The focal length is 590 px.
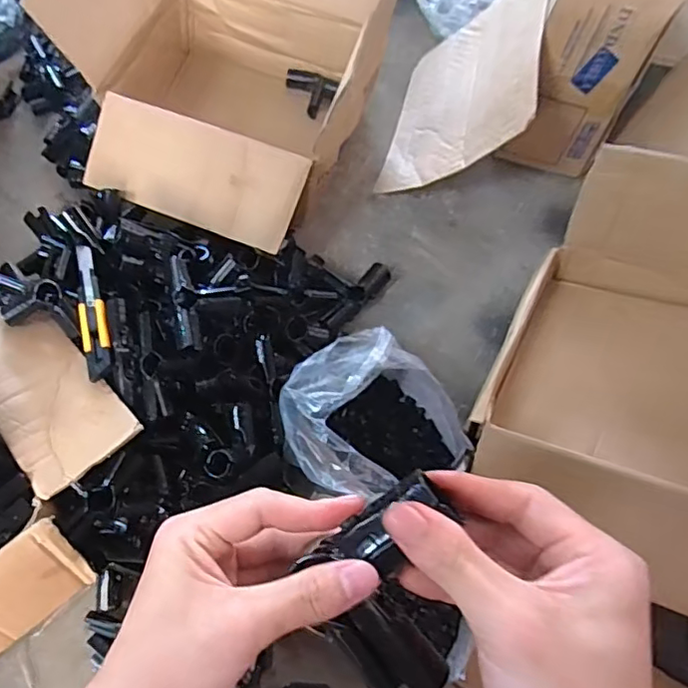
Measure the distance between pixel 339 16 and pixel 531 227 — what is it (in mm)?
468

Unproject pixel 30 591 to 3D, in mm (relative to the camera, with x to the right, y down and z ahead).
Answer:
(-354, 280, 581)

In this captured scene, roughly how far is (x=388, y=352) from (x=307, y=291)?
19.0 centimetres

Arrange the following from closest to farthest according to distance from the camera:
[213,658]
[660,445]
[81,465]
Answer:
1. [213,658]
2. [81,465]
3. [660,445]

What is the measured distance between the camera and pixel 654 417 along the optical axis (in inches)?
29.91

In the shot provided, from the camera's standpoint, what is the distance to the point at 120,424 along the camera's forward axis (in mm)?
643

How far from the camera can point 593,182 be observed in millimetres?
777

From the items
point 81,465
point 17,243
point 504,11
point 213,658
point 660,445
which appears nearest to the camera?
point 213,658

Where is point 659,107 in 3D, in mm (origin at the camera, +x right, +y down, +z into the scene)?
(424, -319, 994)

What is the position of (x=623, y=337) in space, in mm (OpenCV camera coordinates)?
(343, 3, 848)

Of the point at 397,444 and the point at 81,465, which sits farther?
the point at 397,444

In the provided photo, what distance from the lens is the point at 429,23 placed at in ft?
3.934

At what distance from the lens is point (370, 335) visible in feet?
2.451

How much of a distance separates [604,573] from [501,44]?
90.8cm

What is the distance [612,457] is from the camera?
2.353 feet

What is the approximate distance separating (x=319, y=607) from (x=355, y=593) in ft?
0.055

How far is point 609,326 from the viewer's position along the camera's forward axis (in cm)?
85.7

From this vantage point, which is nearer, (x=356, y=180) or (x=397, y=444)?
(x=397, y=444)

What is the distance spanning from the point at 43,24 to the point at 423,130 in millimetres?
588

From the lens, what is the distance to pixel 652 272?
2.773 feet

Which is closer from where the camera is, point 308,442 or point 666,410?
point 308,442

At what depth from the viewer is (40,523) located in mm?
565

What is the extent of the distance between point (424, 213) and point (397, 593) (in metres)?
0.824
